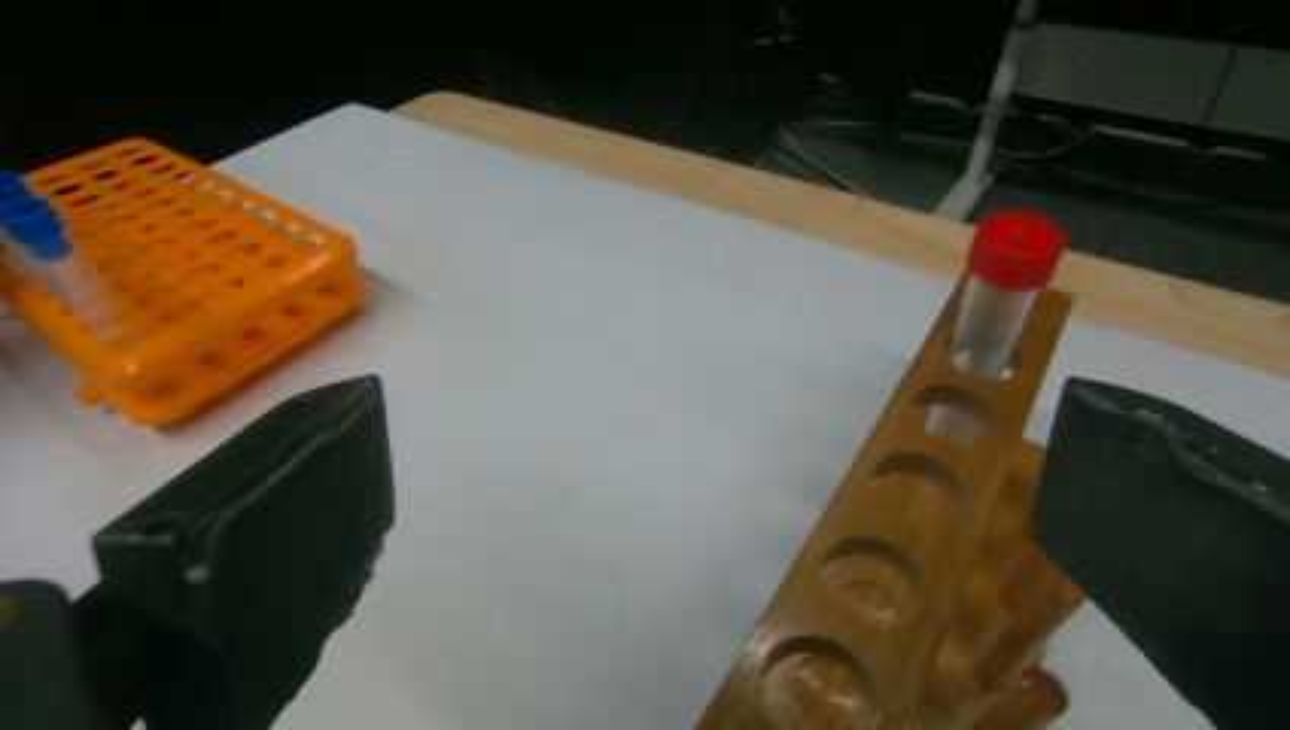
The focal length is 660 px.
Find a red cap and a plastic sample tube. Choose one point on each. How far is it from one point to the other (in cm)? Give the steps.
Red cap: pixel (1017, 241), depth ≈ 16.4 cm
Plastic sample tube: pixel (68, 275), depth ≈ 25.3 cm
Offset across the image ≈ 31.6 cm
Depth offset = 25.3 - 16.4 = 8.9 cm
Distance = sqrt(offset across the image^2 + depth offset^2) = sqrt(31.6^2 + 8.9^2) = 32.8 cm
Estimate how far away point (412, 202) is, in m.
0.458
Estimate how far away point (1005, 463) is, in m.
0.171
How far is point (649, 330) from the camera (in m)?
0.346
